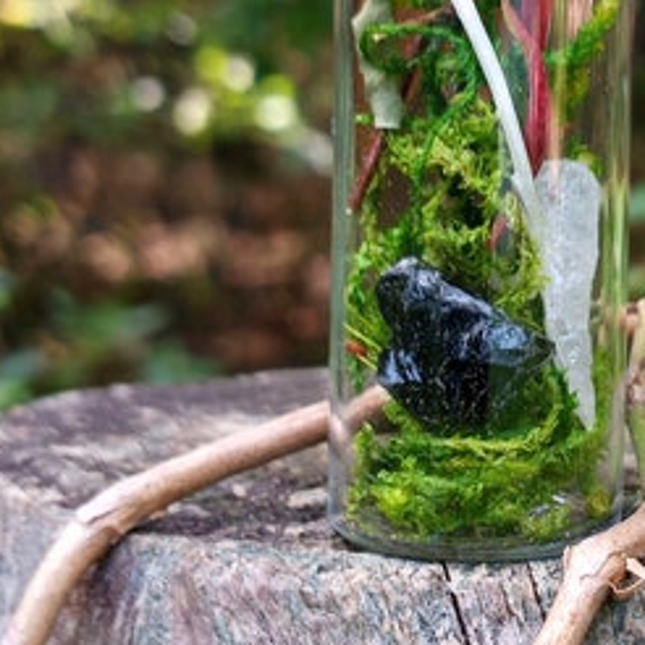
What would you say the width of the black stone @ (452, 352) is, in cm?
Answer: 1.4 centimeters
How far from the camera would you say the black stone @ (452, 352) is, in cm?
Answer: 16.6 centimeters
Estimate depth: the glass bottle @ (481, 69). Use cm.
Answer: 17.0 centimeters
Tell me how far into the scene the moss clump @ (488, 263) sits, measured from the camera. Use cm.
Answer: 17.0 centimeters
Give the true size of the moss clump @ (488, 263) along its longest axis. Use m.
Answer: 0.039 meters
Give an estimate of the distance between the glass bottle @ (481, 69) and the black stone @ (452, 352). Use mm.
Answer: 21 millimeters
